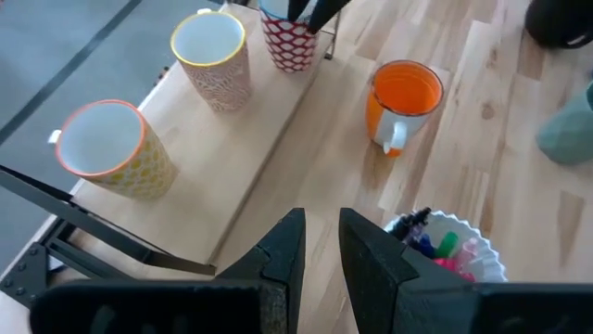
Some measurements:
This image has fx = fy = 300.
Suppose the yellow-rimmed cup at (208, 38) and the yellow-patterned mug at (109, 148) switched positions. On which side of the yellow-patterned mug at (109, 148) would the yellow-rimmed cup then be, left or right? left
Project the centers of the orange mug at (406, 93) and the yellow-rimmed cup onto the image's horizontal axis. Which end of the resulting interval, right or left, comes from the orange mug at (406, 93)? right
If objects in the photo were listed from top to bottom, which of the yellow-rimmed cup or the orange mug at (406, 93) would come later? the orange mug
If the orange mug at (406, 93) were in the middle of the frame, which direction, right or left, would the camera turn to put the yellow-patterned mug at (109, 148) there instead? left
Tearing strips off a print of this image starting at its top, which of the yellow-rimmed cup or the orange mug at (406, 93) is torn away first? the yellow-rimmed cup
